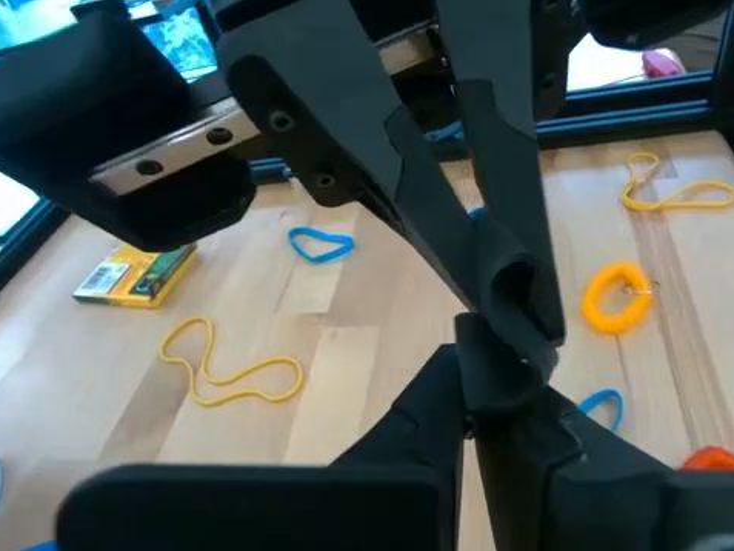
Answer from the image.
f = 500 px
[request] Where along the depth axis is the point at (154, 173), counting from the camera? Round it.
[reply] The point at (154, 173) is at a depth of 5 inches.
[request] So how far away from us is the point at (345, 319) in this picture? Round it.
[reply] The camera sees the point at (345, 319) at a depth of 15 inches.
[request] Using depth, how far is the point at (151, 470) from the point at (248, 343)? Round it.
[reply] The point at (248, 343) lies at a distance from the point at (151, 470) of about 15 inches.
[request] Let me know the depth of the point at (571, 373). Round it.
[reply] The depth of the point at (571, 373) is 12 inches.
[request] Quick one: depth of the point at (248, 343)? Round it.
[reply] The point at (248, 343) appears at a camera distance of 16 inches.
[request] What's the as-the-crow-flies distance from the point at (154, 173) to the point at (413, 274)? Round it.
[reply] The estimated distance from the point at (413, 274) to the point at (154, 173) is 11 inches.
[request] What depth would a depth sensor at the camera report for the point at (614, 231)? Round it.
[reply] The camera is separated from the point at (614, 231) by 15 inches.
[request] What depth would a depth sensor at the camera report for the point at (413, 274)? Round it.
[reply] The point at (413, 274) appears at a camera distance of 16 inches.
